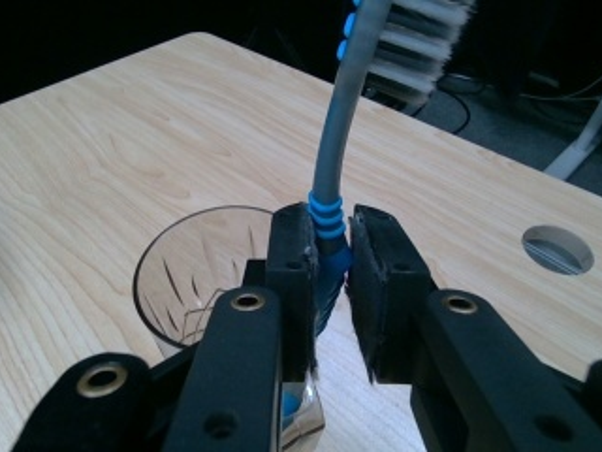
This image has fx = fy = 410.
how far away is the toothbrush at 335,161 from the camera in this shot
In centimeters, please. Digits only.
9.0
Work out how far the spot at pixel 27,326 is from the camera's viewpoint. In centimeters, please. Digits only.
26.8
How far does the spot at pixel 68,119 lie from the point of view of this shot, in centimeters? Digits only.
44.2
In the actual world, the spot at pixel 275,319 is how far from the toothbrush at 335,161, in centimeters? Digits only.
3.9
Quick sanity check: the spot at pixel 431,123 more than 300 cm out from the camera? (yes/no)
No.
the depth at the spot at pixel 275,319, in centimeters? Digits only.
6.8
